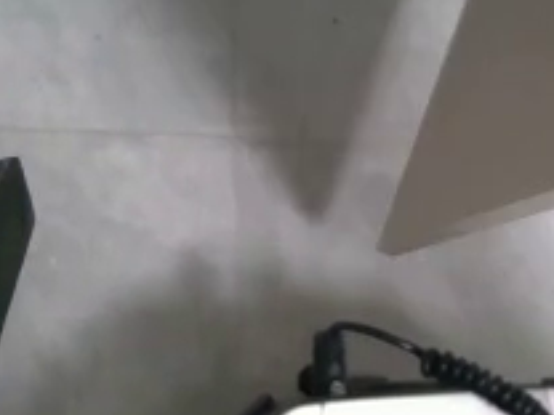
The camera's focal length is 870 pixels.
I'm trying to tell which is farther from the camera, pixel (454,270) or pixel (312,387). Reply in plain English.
Of the two, pixel (454,270) and pixel (312,387), the farther is pixel (454,270).
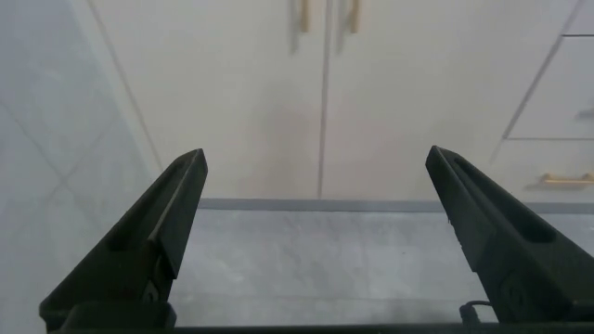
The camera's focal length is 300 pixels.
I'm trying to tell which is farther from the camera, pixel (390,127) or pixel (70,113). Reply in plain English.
Of the two, pixel (390,127) and pixel (70,113), the farther is pixel (390,127).
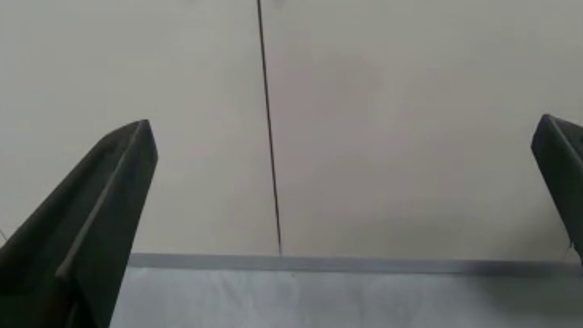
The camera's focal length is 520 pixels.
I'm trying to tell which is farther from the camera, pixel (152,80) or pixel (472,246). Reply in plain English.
Of the two, pixel (152,80) and pixel (472,246), the farther is pixel (472,246).
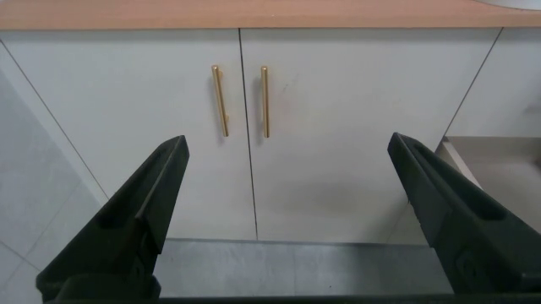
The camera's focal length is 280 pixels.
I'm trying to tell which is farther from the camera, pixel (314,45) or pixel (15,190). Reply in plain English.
Of the two, pixel (314,45) and pixel (15,190), the farther is pixel (15,190).
